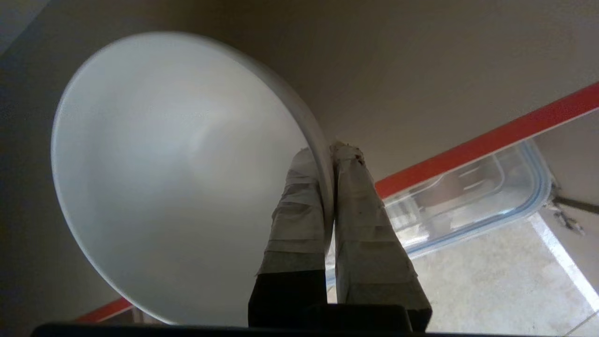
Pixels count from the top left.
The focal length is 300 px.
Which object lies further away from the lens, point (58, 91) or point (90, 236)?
point (58, 91)
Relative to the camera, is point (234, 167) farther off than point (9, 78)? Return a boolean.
false
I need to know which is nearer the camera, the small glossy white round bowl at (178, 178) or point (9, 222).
the small glossy white round bowl at (178, 178)
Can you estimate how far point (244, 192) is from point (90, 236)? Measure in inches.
3.1 in
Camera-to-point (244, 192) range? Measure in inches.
6.5 in
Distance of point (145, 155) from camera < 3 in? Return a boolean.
false
